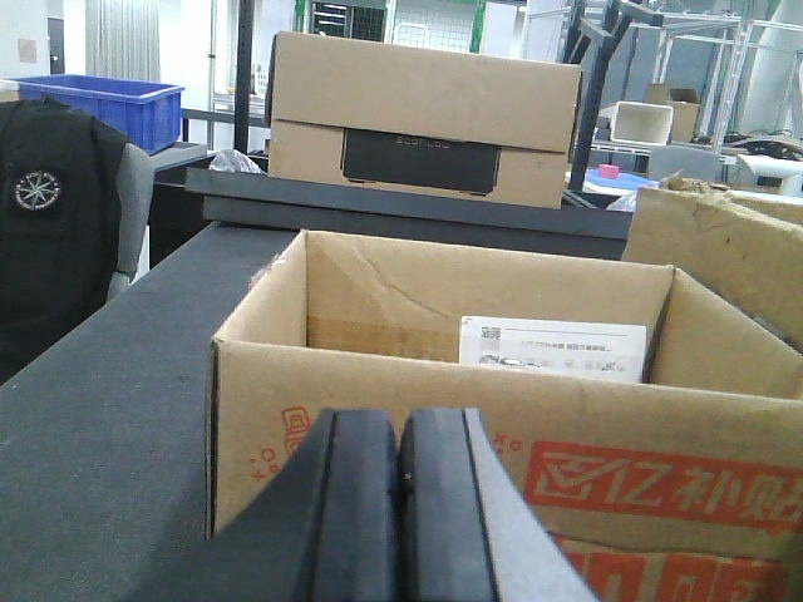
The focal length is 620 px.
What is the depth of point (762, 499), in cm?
22.9
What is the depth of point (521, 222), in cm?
96.3
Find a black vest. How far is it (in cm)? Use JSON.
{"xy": [59, 156], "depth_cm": 107.9}
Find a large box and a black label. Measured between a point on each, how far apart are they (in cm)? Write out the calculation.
Large box: at (364, 113), depth ~ 97.0 cm
Black label: at (374, 156), depth ~ 99.7 cm
Gap in the image plane ~ 6.3 cm
Depth gap = 99.7 - 97.0 = 2.7 cm
Total distance = sqrt(gap in the image plane**2 + depth gap**2) = sqrt(6.3**2 + 2.7**2) = 6.9 cm
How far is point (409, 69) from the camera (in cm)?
95.4
